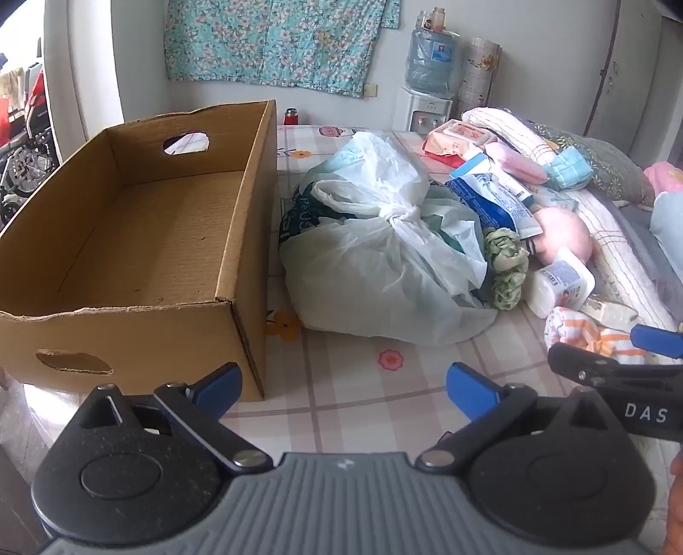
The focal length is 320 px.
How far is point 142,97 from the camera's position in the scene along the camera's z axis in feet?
4.332

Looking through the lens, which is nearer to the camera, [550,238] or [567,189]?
[550,238]

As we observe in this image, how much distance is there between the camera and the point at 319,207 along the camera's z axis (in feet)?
1.001

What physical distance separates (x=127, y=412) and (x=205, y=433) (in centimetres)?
2.7

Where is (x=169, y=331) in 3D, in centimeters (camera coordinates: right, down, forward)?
(-8.7, 2.1, 14.2)

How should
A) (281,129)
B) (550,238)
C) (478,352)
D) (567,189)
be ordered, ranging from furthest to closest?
1. (281,129)
2. (567,189)
3. (550,238)
4. (478,352)

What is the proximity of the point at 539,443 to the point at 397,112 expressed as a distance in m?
1.969

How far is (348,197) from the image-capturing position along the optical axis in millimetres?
293

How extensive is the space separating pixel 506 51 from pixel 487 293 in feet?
6.678

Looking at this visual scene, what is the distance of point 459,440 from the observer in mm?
64

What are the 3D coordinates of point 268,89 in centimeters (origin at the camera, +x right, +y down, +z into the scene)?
(-43.6, -117.0, 155.7)

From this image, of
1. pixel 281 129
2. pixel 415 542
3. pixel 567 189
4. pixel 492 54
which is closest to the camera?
pixel 415 542

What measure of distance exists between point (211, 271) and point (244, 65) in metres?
1.733

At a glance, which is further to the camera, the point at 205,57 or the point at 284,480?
the point at 205,57

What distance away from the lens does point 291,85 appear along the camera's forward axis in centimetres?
154.3

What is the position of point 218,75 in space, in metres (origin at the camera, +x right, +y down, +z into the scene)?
(-0.718, -1.234, 1.422)

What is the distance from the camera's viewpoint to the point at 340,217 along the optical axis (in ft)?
0.947

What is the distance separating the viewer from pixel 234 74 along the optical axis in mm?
1436

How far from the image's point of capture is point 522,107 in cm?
163.0

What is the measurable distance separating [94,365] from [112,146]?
37.2 cm

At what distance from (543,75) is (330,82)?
1.433 meters

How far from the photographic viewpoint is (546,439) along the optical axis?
57 mm

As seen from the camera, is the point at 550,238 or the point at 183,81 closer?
the point at 550,238
